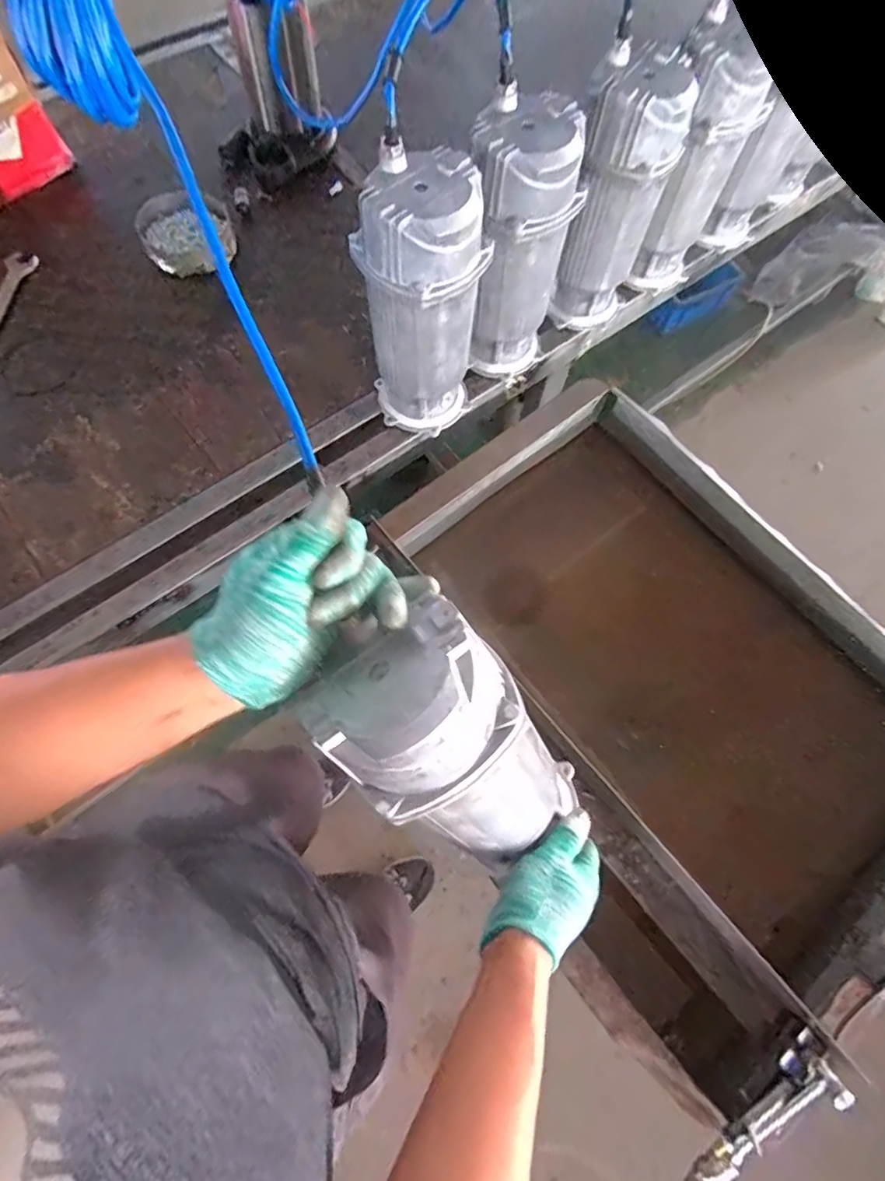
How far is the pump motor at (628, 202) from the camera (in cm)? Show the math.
Endpoints: (655, 43), (584, 330)
Real size ≈ 40.6 cm
Size in the image = √((655 − 584)² + (330 − 43)²) = 296 px
Focal length ≈ 530 px
Distance = focal length × real size ÷ size in the image = 530 × 40.6 ÷ 296 = 72.7 cm
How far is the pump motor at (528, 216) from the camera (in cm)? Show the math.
Endpoints: (526, 95), (526, 368)
Real size ≈ 34.7 cm
Size in the image = 368 − 95 = 273 px
Distance = focal length × real size ÷ size in the image = 530 × 34.7 ÷ 273 = 67.4 cm
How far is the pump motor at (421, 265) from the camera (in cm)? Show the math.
Endpoints: (441, 145), (387, 423)
Real size ≈ 34.1 cm
Size in the image = √((441 − 387)² + (423 − 145)²) = 283 px
Distance = focal length × real size ÷ size in the image = 530 × 34.1 ÷ 283 = 63.9 cm
